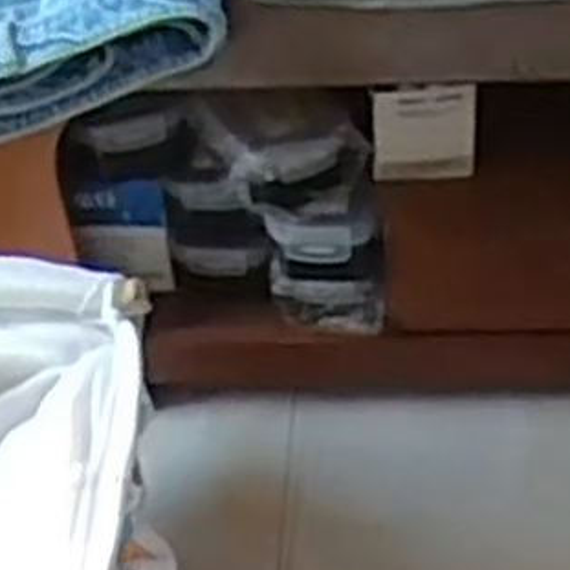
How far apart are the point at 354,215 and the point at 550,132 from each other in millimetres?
171

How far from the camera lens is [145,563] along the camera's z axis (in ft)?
3.028

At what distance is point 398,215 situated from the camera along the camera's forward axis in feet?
3.732

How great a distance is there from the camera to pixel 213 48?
918 mm

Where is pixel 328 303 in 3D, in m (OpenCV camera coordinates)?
(0.038, 0.016, 1.204)

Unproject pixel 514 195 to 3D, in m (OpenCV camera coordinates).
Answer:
(0.183, -0.072, 1.120)

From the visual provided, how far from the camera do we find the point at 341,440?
1254 mm

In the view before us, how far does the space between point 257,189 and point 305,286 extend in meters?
0.120

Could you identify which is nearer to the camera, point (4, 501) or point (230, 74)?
point (4, 501)

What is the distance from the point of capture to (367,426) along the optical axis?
1.259 metres

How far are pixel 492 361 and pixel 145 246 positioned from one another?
0.322 meters

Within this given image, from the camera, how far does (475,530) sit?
120.5 cm

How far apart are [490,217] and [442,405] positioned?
0.215 metres

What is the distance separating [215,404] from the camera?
1.271 meters

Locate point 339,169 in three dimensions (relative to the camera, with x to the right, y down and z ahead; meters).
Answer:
(0.044, -0.093, 1.134)

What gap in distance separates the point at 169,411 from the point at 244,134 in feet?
0.919

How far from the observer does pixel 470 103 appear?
42.19 inches

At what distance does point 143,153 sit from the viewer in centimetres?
117.0

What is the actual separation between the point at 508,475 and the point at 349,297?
8.53 inches
